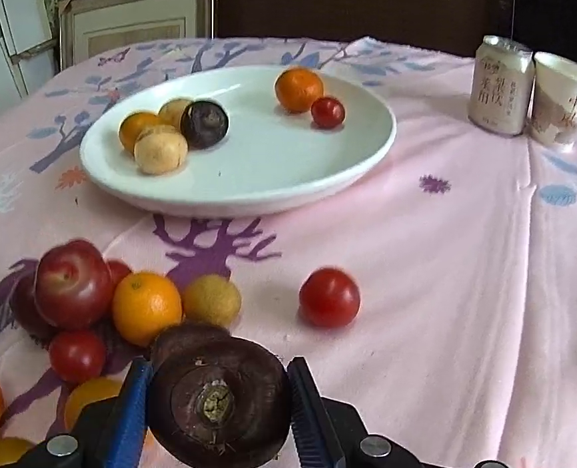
Straight-line distance, the spot at pixel (246, 334) to the table seen at (518, 278): 169mm.
The depth at the table seen at (518, 278) is 225mm.
The estimated depth of the spot at pixel (522, 313) from the camera is 206mm.
The spot at pixel (146, 96) appears at a camera distance of 382mm.
The spot at pixel (246, 334) lies at roughly 203mm from the camera.
The distance from the camera to the spot at pixel (234, 207) is 235mm.
The spot at pixel (174, 139) sits 294mm from the camera.
